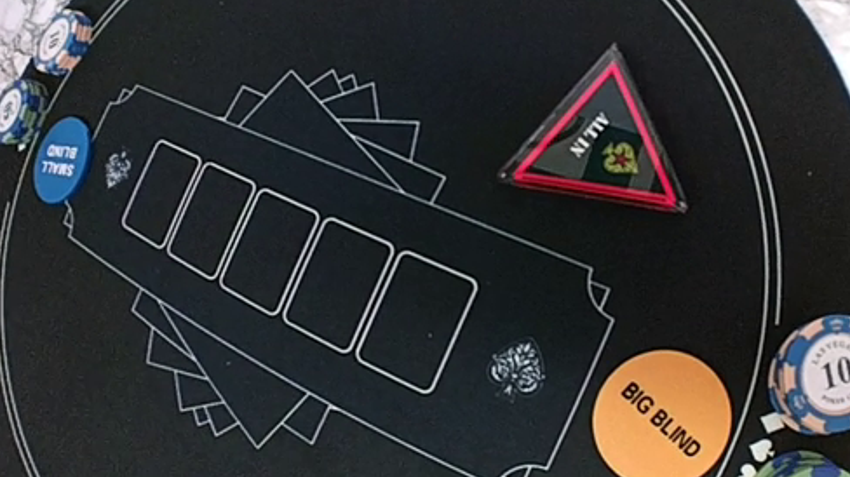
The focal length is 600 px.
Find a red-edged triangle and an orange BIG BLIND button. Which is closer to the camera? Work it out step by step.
Red-edged triangle: at (598, 148), depth ≈ 21.8 cm
Orange BIG BLIND button: at (664, 408), depth ≈ 19.7 cm
Compare the depths: 19.7 < 21.8
Closer to the camera: orange BIG BLIND button
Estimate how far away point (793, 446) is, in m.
0.190
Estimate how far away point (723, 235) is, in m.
0.210
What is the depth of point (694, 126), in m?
0.220
